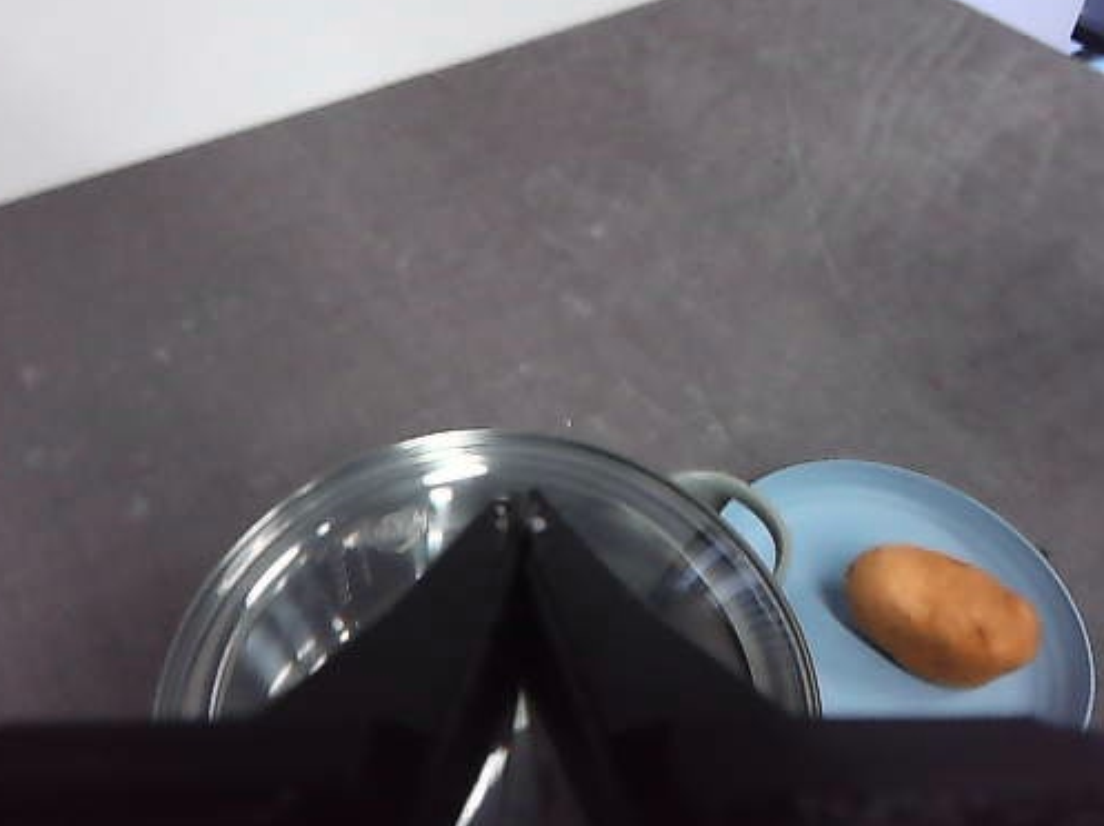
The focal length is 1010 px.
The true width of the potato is 0.064 m.
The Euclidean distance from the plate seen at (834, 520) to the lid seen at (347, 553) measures 0.299 m.
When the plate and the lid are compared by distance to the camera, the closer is the lid.
